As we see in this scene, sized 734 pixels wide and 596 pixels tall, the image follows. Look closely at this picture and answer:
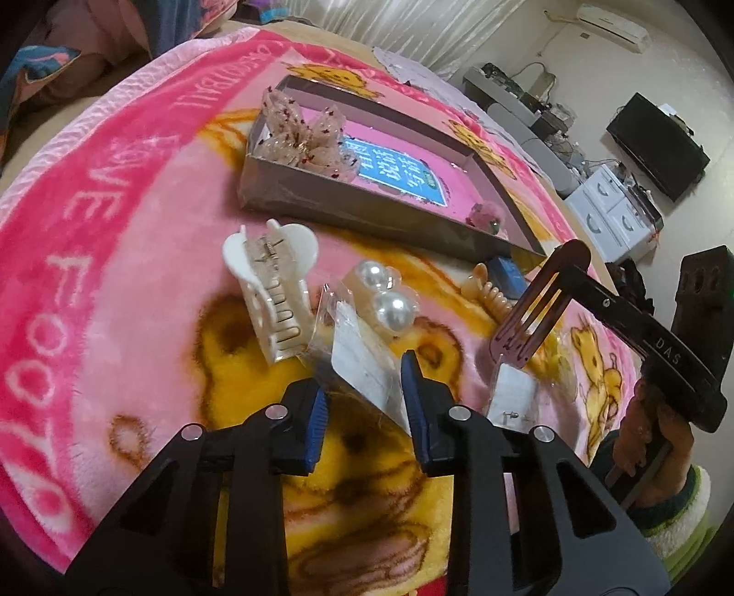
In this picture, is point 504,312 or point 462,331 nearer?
point 462,331

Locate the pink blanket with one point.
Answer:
(115, 257)

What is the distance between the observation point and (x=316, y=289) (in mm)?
157

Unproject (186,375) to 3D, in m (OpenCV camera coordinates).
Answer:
(-0.077, 0.035, 0.099)

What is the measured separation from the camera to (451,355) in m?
0.171

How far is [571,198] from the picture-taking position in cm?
140.2

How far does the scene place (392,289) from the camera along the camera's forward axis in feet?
0.465

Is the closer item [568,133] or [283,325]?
[283,325]

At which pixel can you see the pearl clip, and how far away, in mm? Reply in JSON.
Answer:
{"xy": [390, 298], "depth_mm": 136}

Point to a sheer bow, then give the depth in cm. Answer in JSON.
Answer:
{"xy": [308, 133], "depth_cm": 19.6}

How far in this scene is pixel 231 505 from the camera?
4.3cm

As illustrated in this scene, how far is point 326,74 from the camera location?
16.59 inches

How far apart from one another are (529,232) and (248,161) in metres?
0.303

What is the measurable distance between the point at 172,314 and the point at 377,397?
0.101m

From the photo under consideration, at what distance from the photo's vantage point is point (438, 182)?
31.0 cm

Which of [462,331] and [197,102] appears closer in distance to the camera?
[462,331]

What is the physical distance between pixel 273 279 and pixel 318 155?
0.425 ft

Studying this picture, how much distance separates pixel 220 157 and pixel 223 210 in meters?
0.066

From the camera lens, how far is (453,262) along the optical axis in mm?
236

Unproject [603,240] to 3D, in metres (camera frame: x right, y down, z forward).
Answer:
(1.402, -0.310, 1.209)

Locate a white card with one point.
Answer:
(363, 362)

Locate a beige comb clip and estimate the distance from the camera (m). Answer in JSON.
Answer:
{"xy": [491, 289], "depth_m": 0.220}
